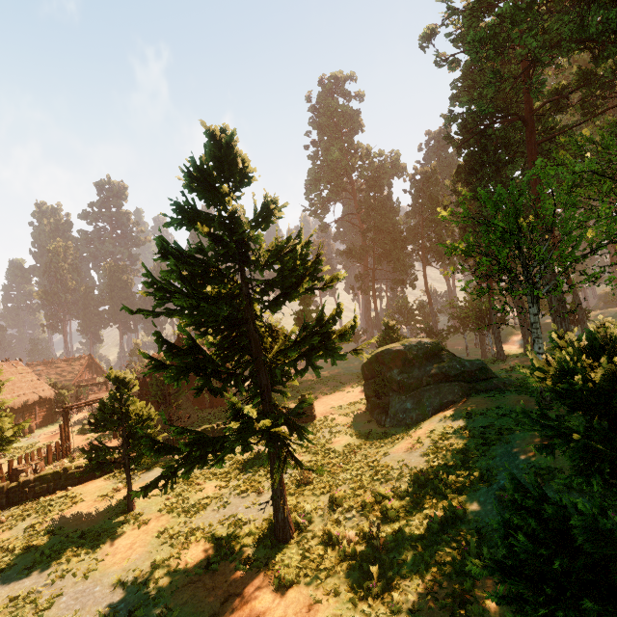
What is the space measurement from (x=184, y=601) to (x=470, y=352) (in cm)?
4747

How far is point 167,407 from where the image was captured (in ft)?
84.2

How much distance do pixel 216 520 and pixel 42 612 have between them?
17.1 ft

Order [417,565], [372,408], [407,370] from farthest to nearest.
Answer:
[372,408] → [407,370] → [417,565]

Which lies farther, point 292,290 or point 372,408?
point 372,408

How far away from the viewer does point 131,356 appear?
65062 millimetres

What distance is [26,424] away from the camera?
15422 mm

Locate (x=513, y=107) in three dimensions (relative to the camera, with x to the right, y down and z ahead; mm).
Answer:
(19465, -19099, 29312)

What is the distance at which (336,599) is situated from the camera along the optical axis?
8273 millimetres

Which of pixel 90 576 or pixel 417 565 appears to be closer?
pixel 417 565

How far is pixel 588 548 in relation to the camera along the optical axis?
2.45m

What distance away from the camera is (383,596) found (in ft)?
26.2

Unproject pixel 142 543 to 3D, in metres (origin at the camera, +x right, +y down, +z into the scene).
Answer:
(-6.14, 8.67, 11.40)

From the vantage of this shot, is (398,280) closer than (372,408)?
No

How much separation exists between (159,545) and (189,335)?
8332 mm

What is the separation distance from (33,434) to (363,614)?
1512 inches

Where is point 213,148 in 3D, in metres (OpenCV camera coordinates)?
(-3.04, -5.10, 9.87)

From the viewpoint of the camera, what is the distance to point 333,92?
64250 millimetres

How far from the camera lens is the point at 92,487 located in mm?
16328

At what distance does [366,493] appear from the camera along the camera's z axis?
1211 cm

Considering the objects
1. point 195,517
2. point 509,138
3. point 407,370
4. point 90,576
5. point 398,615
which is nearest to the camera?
point 398,615

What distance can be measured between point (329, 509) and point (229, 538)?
3742 millimetres

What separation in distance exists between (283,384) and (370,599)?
684 centimetres
